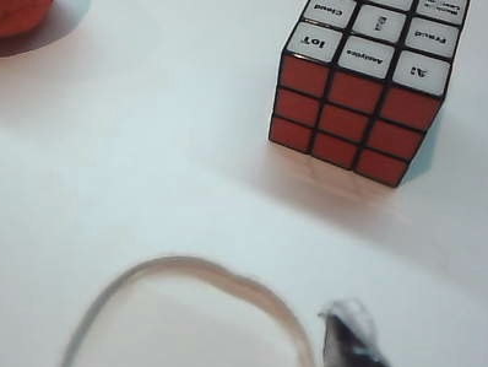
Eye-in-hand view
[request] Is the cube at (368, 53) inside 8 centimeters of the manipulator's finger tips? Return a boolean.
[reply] false
